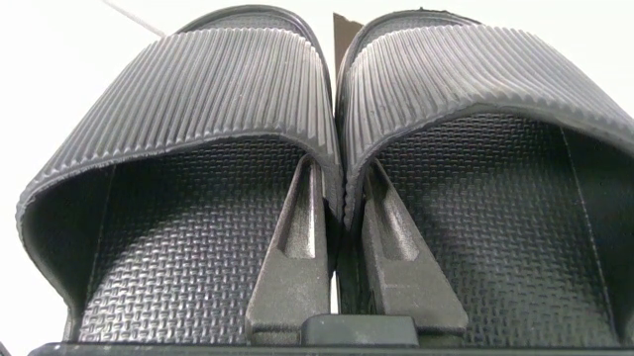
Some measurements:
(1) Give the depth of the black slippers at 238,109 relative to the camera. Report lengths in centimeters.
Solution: 7.3 centimeters.
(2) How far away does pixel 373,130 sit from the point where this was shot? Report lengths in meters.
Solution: 0.074 meters.
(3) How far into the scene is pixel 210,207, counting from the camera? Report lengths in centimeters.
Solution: 10.4 centimeters.
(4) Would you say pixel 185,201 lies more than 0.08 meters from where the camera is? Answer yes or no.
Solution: Yes.
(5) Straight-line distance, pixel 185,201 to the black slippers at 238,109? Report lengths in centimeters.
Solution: 4.6 centimeters.
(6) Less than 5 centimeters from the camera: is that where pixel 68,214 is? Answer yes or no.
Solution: No.
